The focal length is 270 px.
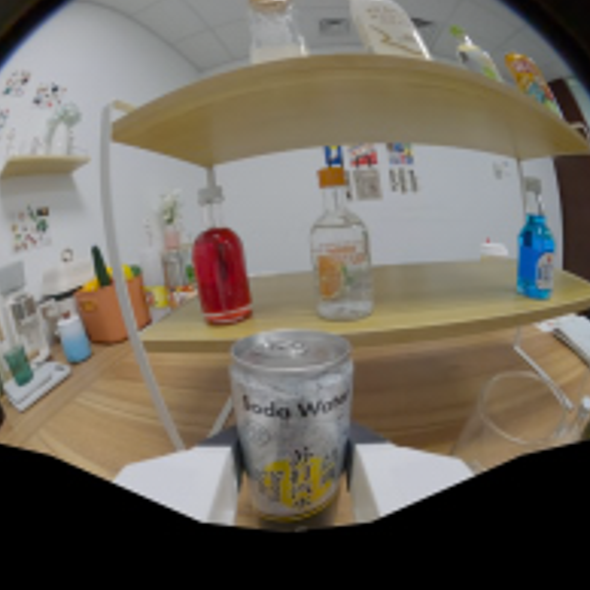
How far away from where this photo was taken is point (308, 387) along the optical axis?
8.4 centimetres

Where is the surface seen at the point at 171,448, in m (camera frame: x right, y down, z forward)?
(-0.142, 0.181, 0.248)

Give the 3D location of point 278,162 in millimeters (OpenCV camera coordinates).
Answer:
(-118, -986, 1806)

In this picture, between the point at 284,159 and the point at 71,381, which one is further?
the point at 284,159

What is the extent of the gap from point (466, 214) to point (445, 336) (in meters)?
2.138

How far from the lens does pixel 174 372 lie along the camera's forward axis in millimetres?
425

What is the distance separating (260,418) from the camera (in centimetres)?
8.7

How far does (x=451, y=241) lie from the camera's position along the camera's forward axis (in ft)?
5.915

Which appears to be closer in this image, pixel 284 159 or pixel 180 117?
pixel 180 117

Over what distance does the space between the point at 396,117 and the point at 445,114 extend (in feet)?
0.158

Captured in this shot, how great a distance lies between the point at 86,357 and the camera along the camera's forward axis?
0.475 metres

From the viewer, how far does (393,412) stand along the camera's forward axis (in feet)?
0.928

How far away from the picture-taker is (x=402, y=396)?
0.306 meters

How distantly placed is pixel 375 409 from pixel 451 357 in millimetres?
176

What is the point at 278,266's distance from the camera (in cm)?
203.6

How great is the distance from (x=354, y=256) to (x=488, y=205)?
229.5 centimetres

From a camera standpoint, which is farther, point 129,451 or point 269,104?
point 129,451

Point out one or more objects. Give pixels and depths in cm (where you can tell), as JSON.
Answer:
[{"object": "wooden shelf", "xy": [402, 305], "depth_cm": 18.2}, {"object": "soda water can", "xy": [293, 424]}, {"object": "clear bottle", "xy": [342, 263]}, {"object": "glass", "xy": [512, 412]}, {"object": "red bottle", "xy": [220, 272], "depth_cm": 17.4}]
